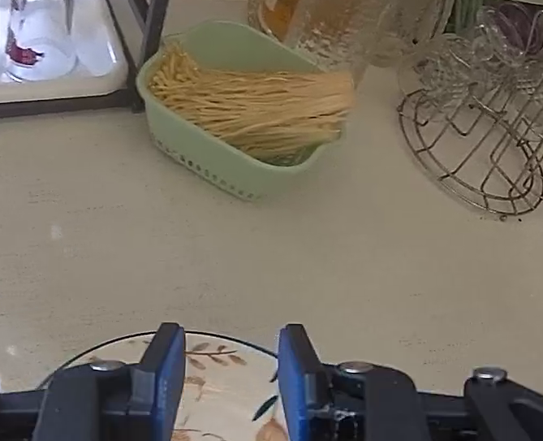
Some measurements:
Seen from the camera, of the spot at (128, 47) and the spot at (182, 117) the further one is the spot at (128, 47).
Seen from the camera, of the spot at (27, 256) and the spot at (365, 24) the further one is the spot at (365, 24).
Seen from the camera, of the spot at (534, 426) and the spot at (462, 278) the further one is the spot at (462, 278).
The spot at (90, 207) is at a depth of 40.6 centimetres.
